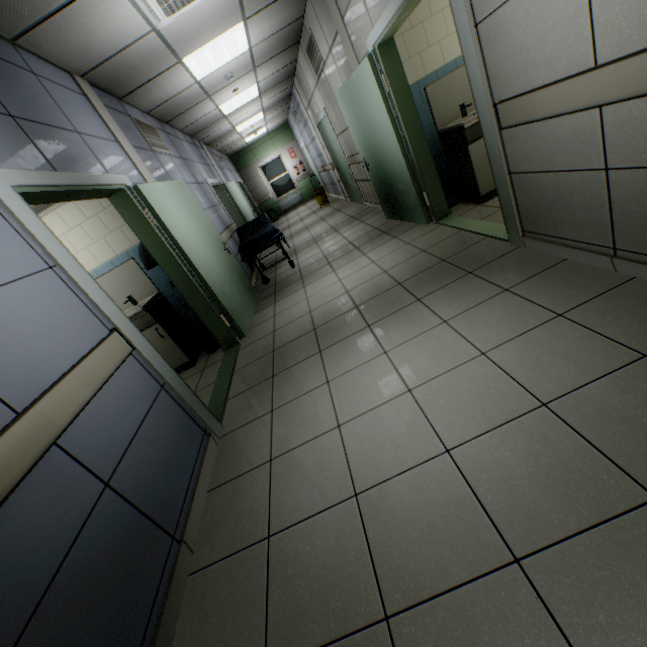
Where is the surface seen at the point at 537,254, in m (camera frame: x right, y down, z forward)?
(1.71, -0.55, 2.59)

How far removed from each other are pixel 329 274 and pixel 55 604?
4.10 m

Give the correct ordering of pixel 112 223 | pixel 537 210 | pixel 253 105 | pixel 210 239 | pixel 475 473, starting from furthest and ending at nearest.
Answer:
1. pixel 253 105
2. pixel 210 239
3. pixel 112 223
4. pixel 537 210
5. pixel 475 473

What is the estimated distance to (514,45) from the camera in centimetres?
192

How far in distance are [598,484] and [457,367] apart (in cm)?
89

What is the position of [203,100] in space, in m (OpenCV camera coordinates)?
(-2.30, -4.28, 6.21)

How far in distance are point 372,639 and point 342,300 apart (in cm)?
291

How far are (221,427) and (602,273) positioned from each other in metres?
2.94

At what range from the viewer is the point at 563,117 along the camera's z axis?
1849 millimetres

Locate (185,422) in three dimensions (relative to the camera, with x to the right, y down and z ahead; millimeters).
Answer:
(-992, 709, 2326)

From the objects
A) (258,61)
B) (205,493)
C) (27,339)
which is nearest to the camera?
(27,339)

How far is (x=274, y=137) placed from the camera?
1437 cm

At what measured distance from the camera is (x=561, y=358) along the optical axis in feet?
5.55

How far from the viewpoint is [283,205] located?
15406 millimetres

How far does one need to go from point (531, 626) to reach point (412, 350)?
5.06 ft

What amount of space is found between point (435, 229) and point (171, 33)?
3819 millimetres

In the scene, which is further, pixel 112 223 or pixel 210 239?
pixel 210 239

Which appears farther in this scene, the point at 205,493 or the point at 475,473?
the point at 205,493

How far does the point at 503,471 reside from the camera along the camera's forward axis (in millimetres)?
1370

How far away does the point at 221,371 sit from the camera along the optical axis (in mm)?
3602

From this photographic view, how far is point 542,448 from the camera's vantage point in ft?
4.50

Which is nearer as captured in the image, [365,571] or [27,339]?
[365,571]

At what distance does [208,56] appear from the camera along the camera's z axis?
4645 millimetres
